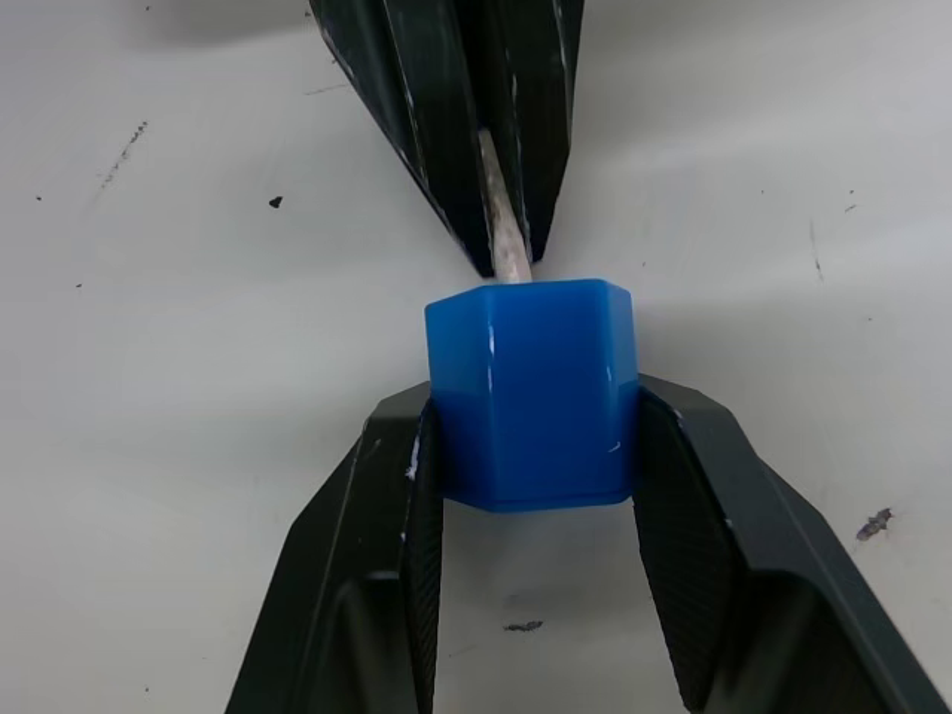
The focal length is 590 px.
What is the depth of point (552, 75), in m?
0.08
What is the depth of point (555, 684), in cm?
8.6
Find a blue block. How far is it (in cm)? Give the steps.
Pixel: (530, 390)
Opposite edges: (526, 283), (544, 509)
Span in pixels = √((544 - 526)² + (509 - 283)²) = 227 px
Real span ≈ 3.0 cm
Distance from the camera = focal length × real span / span in pixels = 590 × 3.0 / 227 = 7.8 cm
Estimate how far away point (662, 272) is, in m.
0.10
